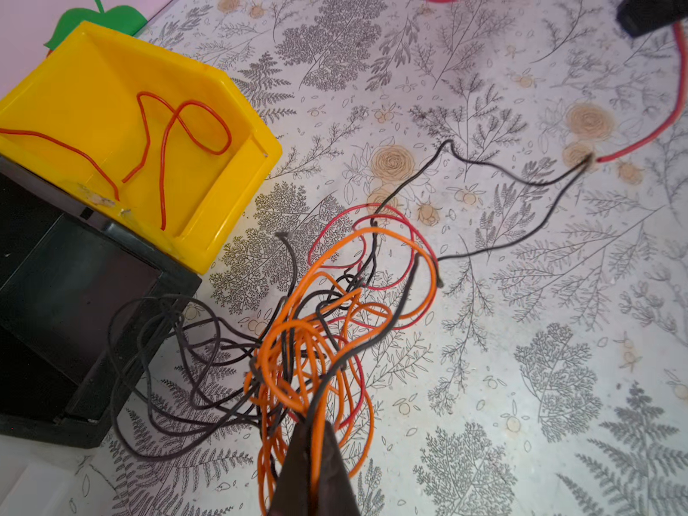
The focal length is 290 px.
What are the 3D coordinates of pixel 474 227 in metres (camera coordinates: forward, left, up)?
(0.254, -0.107, 0.023)

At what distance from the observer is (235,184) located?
0.717ft

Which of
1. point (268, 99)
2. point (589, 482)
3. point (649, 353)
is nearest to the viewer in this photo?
point (589, 482)

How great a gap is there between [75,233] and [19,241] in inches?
1.59

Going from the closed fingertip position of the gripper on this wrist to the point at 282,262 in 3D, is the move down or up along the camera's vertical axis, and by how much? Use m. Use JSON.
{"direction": "up", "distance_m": 0.050}

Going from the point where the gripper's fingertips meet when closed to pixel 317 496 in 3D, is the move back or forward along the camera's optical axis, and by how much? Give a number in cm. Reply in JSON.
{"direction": "back", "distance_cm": 2.8}

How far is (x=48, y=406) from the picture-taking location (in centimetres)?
15.7

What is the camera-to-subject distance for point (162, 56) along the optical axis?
0.683ft

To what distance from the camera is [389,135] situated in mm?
284

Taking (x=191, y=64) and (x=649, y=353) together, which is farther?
(x=649, y=353)

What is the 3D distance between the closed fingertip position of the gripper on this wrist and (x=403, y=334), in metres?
0.142

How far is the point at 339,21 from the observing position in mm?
336

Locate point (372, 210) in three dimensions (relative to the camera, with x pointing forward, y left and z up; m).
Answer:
(0.257, -0.023, 0.038)

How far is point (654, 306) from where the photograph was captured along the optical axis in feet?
0.775

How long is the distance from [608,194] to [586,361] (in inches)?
5.35

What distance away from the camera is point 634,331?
0.753ft

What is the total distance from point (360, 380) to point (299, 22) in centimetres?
36.3

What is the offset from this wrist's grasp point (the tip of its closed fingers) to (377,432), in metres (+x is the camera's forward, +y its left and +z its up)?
(0.108, -0.033, -0.059)

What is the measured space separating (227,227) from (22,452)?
0.558ft

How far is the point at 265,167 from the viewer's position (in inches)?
9.15

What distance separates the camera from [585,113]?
0.971 ft

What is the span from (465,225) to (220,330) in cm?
21.7

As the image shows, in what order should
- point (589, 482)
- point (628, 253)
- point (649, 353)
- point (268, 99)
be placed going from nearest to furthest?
point (589, 482) → point (649, 353) → point (628, 253) → point (268, 99)

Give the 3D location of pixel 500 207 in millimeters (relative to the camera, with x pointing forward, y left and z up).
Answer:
(261, -130, 39)

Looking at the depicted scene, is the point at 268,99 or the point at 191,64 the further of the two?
the point at 268,99

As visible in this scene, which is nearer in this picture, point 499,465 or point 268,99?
point 499,465

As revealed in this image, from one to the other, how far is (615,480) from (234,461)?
24.9 centimetres
